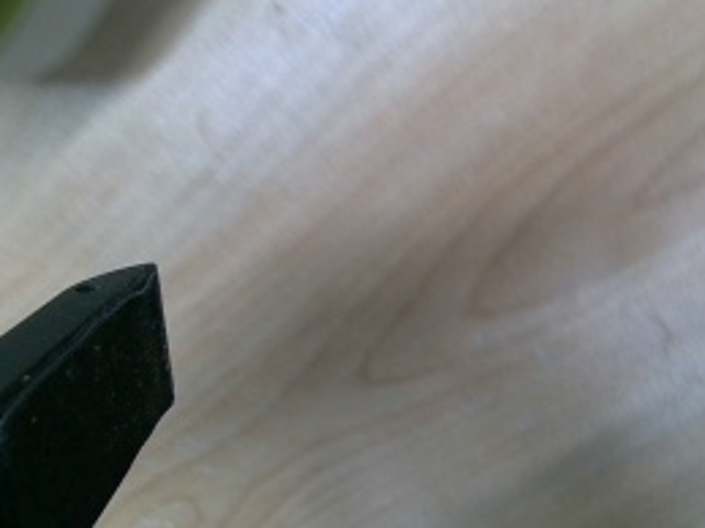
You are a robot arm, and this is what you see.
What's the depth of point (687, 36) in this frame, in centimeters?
Around 10.1 centimeters.
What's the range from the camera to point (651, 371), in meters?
Around 0.117 meters.
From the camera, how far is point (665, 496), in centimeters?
Around 12.3 centimeters.
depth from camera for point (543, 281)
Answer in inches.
Around 4.6 inches.
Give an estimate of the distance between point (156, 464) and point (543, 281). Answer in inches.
Around 3.9 inches.
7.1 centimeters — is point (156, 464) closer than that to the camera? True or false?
False.
